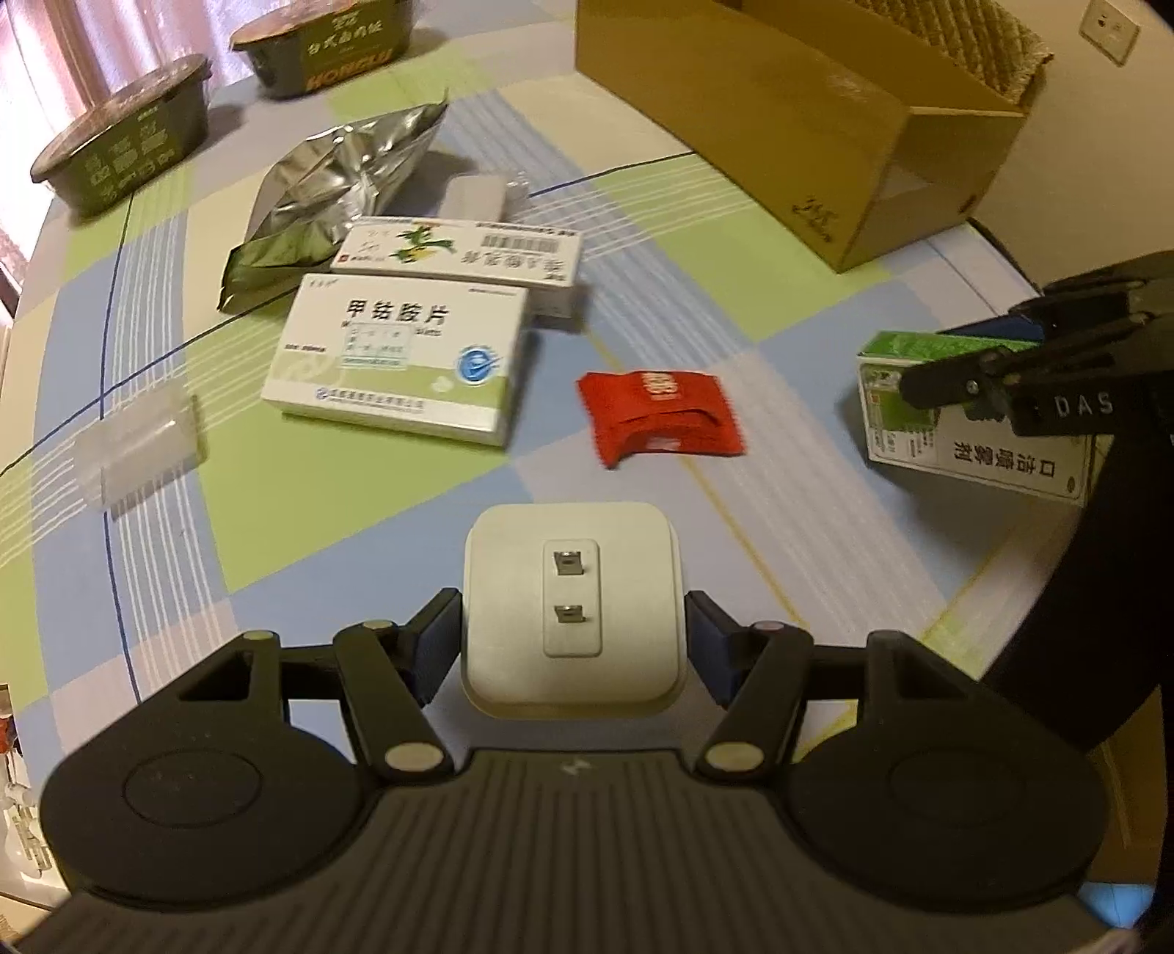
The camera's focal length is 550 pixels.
Comparing the silver foil bag located at (x=348, y=170) and the red packet, the physically smaller object is the red packet.
The vertical direction in the picture that takes the white plug adapter to the red packet is up.
The silver foil bag located at (x=348, y=170), when compared with the white plug adapter in the photo, sits on the left.
direction to move the white plug adapter to reach the brown cardboard box located at (x=833, y=114), left or right: right
